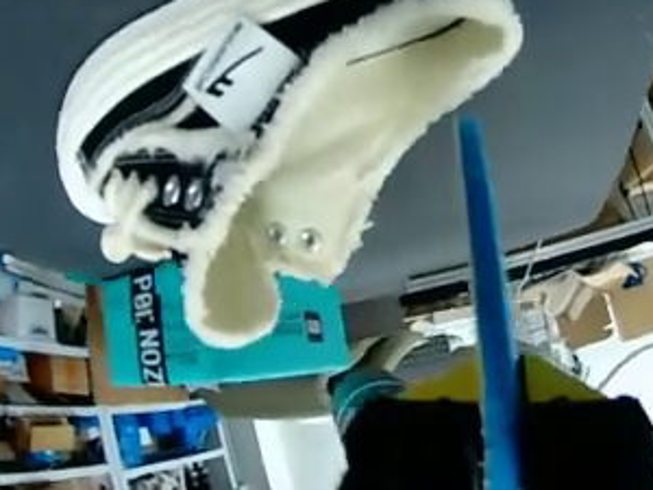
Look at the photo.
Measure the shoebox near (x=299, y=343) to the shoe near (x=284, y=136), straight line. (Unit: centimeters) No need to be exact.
approximately 55 centimeters
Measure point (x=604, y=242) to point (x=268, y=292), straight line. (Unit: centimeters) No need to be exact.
approximately 130 centimeters
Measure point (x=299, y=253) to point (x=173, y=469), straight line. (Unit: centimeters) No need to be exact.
approximately 355 centimeters
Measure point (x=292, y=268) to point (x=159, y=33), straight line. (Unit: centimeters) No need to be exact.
approximately 12 centimeters
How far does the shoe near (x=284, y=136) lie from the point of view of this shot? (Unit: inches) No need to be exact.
approximately 6 inches
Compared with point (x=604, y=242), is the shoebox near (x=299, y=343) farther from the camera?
nope
